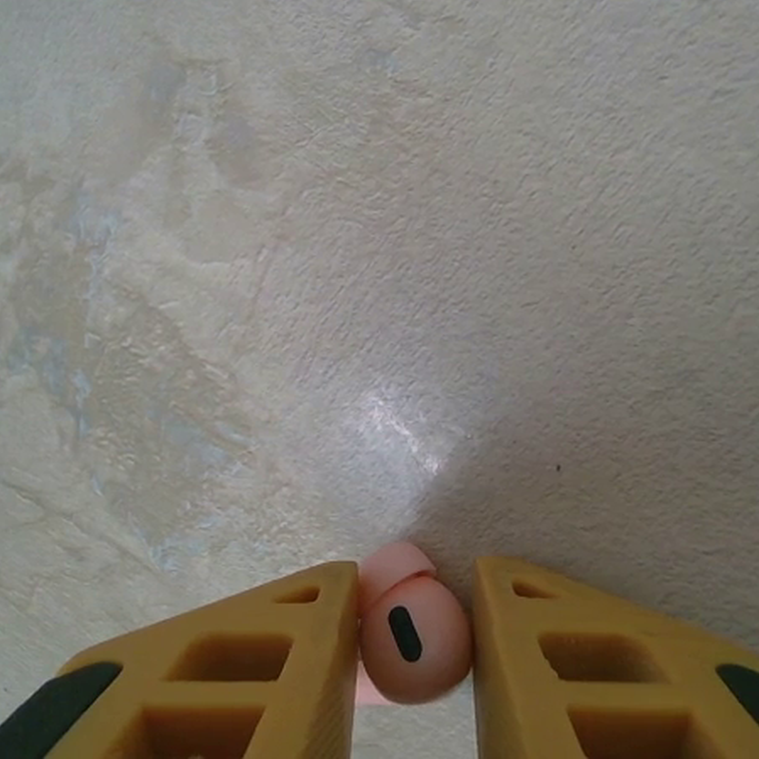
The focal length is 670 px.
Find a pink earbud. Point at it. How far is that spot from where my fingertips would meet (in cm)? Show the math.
Where the fingertips would meet: pixel (418, 589), depth ~ 9.4 cm
Pink earbud: pixel (414, 627), depth ~ 8.6 cm
Forward = object depth - fingertip depth = 8.6 - 9.4 = -0.8 cm
Right of the fingertips ~ -0.1 cm
Down from the fingertips ~ 0.2 cm
Straight-line distance = sqrt(forward**2 + right**2 + down**2) = sqrt((-0.8)**2 + (-0.1)**2 + 0.2**2) = 0.8 cm
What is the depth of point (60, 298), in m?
0.133
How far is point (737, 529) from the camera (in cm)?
7.8
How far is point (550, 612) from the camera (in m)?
0.075
